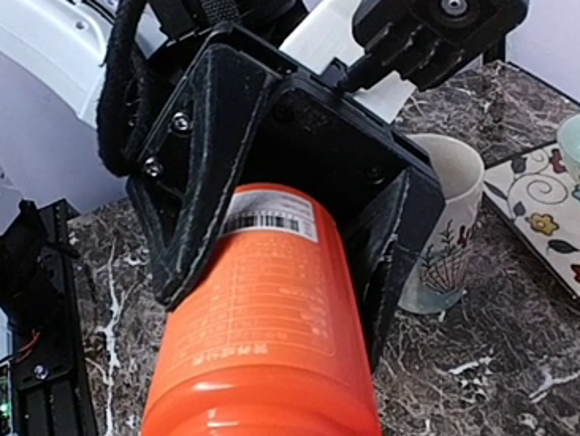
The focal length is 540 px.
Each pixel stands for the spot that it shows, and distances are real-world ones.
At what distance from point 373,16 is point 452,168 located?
305 millimetres

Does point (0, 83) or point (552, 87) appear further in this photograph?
point (552, 87)

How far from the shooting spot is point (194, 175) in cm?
14.4

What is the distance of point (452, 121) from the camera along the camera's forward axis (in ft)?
2.286

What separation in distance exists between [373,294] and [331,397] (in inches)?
2.52

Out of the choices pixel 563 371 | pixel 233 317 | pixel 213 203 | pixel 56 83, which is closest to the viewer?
pixel 233 317

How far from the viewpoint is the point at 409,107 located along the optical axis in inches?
29.11

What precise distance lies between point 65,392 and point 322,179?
0.394m

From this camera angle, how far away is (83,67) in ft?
0.902

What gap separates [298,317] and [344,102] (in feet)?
0.348

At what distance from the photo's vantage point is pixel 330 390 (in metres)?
0.100

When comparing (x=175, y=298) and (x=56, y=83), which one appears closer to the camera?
(x=175, y=298)

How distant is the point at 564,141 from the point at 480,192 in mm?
204

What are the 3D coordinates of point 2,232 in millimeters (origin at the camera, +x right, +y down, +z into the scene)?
(-257, 11, 439)

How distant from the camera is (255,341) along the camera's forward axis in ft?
0.344

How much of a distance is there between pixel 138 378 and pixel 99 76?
0.986 ft

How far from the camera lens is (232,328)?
109 mm

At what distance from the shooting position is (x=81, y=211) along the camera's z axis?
2.436 ft

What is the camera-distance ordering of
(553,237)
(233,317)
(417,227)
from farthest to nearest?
1. (553,237)
2. (417,227)
3. (233,317)

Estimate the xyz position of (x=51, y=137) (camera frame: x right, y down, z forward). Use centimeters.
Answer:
(-31.5, -11.0, 66.9)

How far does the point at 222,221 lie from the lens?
0.137 m

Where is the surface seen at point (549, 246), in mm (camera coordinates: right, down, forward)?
(255, 26, 493)

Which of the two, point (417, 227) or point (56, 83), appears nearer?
point (417, 227)
